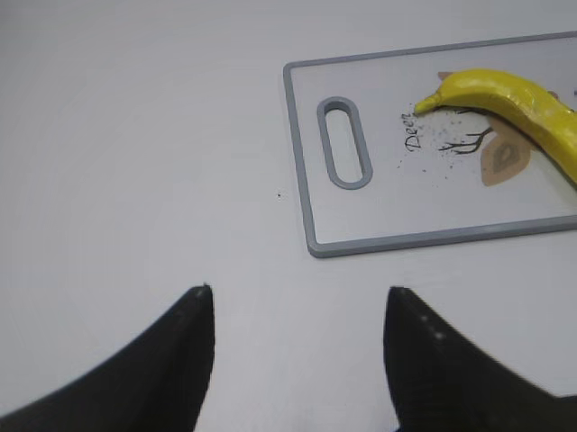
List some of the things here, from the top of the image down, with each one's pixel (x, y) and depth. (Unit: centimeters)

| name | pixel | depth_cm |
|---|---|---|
| yellow banana | [525, 103] | 39.5 |
| white cutting board | [416, 185] | 38.9 |

